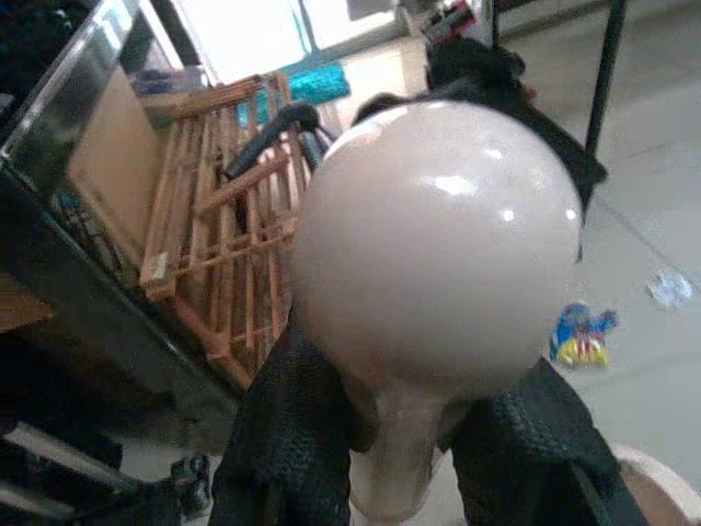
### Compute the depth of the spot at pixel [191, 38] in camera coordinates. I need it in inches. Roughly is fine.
59

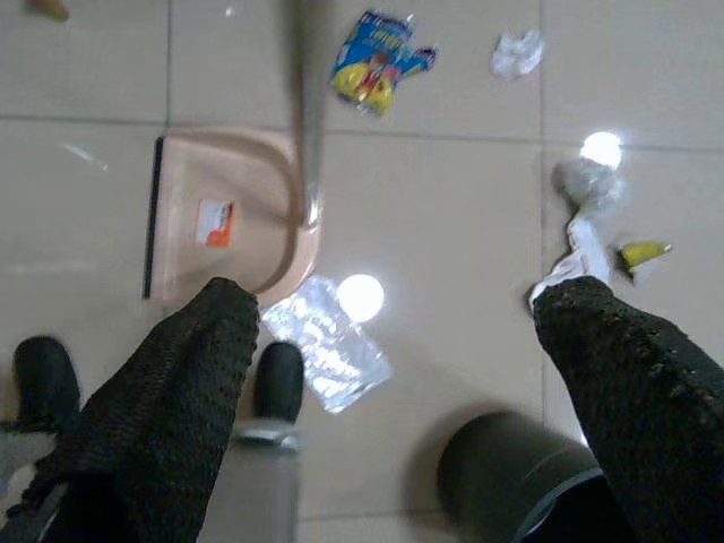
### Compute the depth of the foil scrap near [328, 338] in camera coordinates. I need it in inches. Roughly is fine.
26

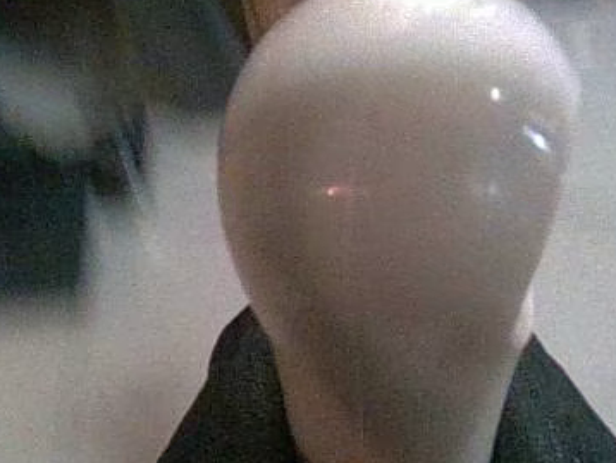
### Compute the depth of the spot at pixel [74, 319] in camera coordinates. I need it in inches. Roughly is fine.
30

